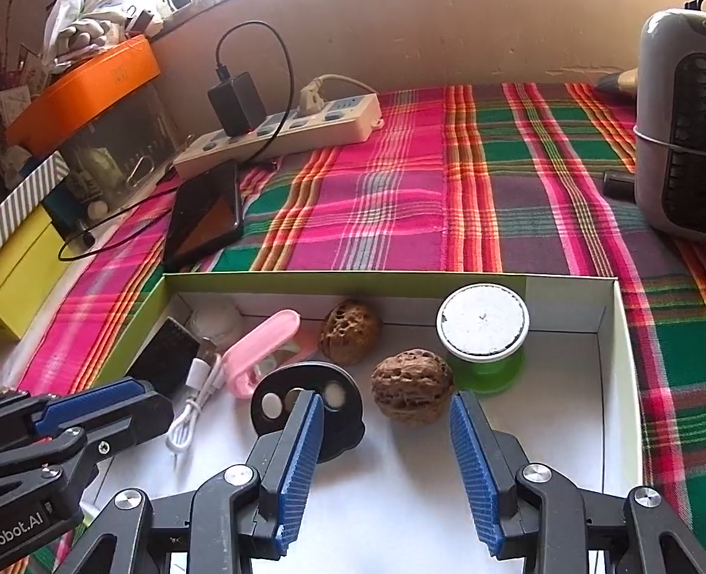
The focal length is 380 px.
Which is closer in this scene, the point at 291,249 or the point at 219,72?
the point at 291,249

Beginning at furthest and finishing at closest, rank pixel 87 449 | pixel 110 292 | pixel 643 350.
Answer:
pixel 110 292 → pixel 643 350 → pixel 87 449

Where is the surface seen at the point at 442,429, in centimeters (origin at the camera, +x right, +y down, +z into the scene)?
(3.5, 5.6, 13.9)

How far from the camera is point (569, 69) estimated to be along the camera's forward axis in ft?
1.194

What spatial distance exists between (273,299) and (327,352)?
0.047 meters

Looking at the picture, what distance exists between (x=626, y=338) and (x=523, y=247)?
0.100m

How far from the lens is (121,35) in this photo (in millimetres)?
372

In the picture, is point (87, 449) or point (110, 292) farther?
point (110, 292)

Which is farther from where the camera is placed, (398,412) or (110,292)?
(110,292)

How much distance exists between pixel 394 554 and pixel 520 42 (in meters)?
0.504

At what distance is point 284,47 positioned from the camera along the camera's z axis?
0.441 metres

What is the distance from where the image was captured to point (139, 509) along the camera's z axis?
0.063 m

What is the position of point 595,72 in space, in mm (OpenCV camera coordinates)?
(296, -276, 353)

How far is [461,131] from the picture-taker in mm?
313

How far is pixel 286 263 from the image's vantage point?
24.1 centimetres

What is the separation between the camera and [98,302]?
0.973 ft

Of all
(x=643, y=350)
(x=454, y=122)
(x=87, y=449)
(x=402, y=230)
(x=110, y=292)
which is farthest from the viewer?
(x=454, y=122)

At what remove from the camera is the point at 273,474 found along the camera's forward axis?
0.080 m

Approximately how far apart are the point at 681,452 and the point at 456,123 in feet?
1.049

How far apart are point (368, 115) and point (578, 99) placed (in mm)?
225

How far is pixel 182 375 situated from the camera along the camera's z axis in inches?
7.33

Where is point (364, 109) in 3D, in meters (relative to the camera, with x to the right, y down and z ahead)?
(0.009, -0.172, 0.343)

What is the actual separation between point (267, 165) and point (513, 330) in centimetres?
30.9
